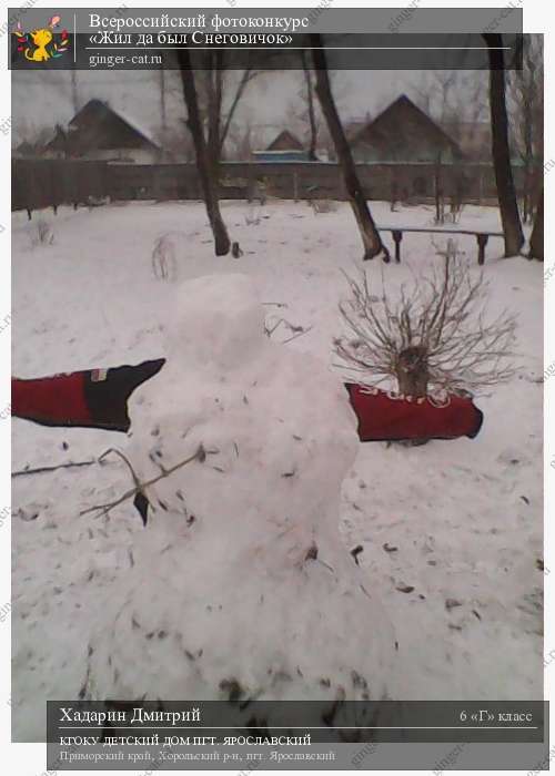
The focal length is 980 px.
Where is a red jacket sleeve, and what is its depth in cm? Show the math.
Pixel: (412, 416)
Opposite edges: (354, 410), (481, 421)
Size in pixels = √((481 - 354)² + (421 - 410)²) = 127 px
Real size ≈ 38.1 cm
Depth = focal length · real size / size in pixels = 980 · 38.1 / 127 = 294.0 cm
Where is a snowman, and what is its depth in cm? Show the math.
Pixel: (240, 524)
Opposite edges: (230, 275), (250, 697)
Size in pixels = √((250 - 230)² + (697 - 275)²) = 422 px
Real size ≈ 113.3 cm
Depth = focal length · real size / size in pixels = 980 · 113.3 / 422 = 263.1 cm
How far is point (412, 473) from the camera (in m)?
3.663
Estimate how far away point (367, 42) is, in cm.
325.2
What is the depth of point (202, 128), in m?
3.399
